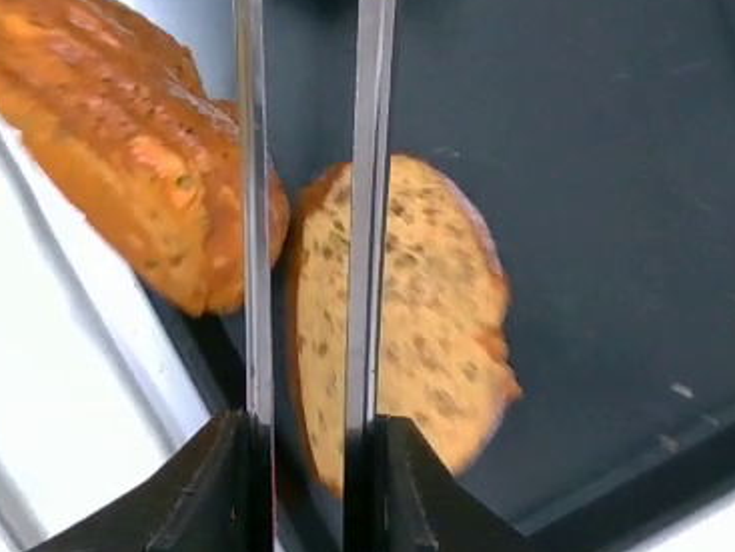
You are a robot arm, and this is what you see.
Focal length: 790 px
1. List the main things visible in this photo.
Bread pieces, a dark tray, gripper fingers
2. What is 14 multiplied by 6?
14 multiplied by 6 is 84.
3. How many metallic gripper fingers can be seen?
There are two metallic gripper fingers.
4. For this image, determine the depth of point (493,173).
about 27.0 centimeters
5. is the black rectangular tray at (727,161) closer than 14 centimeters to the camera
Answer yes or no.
no
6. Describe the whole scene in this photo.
Two pieces of bread rest on a dark surface with a pale border. One is a pale, speckled cut face near the middle, and the other is a glossy orange-brown piece at the upper left. Two metallic gripper fingers with black bases reach up in front of them.
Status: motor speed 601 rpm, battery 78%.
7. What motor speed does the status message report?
601 rpm
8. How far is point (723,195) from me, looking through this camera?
about 29.1 centimeters
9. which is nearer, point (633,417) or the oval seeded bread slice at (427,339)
the oval seeded bread slice at (427,339)
